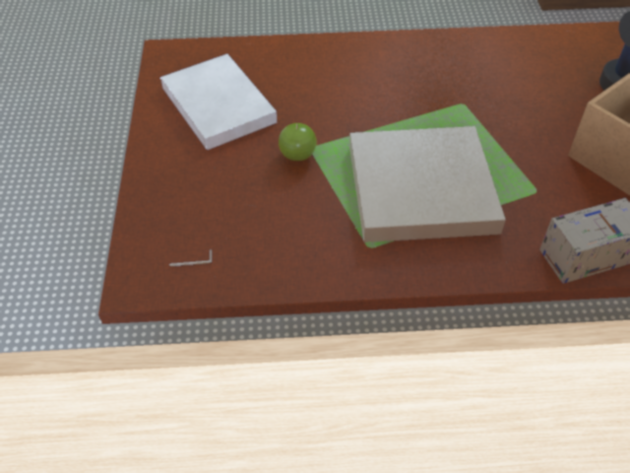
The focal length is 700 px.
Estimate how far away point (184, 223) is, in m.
1.148
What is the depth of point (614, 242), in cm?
102.0
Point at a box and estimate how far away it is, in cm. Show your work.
Location: (423, 184)
Endpoints: (356, 187), (491, 179)
Span in pixels = √((491 − 356)² + (187 − 179)²) = 135 px
Actual span ≈ 22.6 cm
Distance = focal length × actual span ÷ span in pixels = 700 × 22.6 ÷ 135 = 117.2 cm
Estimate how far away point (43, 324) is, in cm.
179.2
